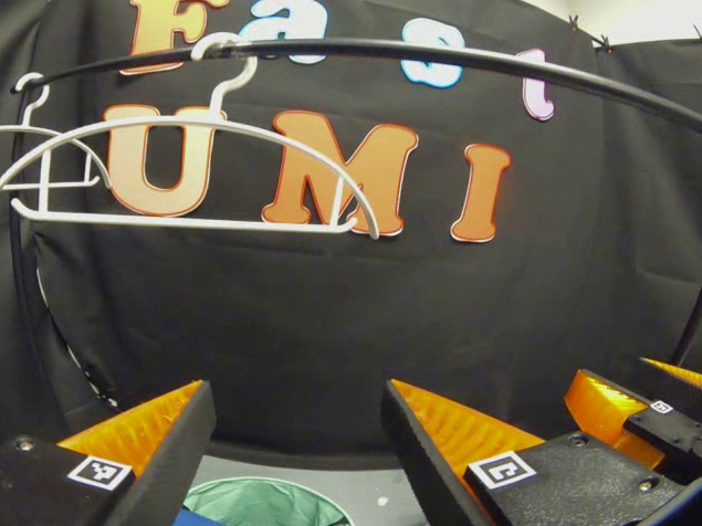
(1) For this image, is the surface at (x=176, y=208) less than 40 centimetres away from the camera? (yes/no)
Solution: No
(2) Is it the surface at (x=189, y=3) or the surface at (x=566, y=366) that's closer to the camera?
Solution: surface at (x=189, y=3)
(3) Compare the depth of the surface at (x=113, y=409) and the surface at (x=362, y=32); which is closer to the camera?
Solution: surface at (x=362, y=32)
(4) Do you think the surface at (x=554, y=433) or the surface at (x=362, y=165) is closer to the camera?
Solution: surface at (x=362, y=165)
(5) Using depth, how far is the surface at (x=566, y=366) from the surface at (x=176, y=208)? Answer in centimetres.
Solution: 126.7
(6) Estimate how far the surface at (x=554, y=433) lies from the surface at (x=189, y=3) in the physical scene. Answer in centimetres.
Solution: 194.0
